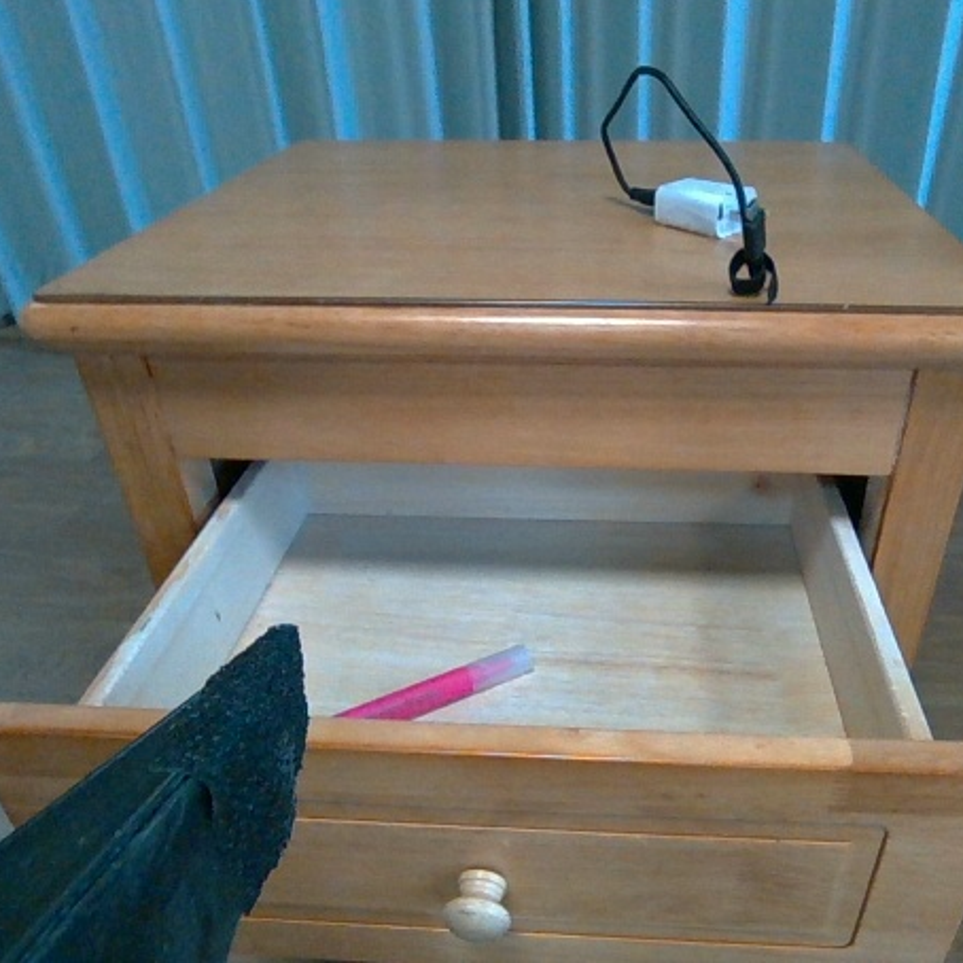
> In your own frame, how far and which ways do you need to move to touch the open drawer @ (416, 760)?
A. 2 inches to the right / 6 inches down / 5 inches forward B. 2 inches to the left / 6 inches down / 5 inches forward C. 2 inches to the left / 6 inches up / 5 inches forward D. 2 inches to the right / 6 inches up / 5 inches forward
B
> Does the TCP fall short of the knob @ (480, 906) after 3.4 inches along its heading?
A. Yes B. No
A
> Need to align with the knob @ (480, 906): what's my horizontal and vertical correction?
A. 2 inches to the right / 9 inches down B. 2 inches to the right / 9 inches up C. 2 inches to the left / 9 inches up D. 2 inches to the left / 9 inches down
D
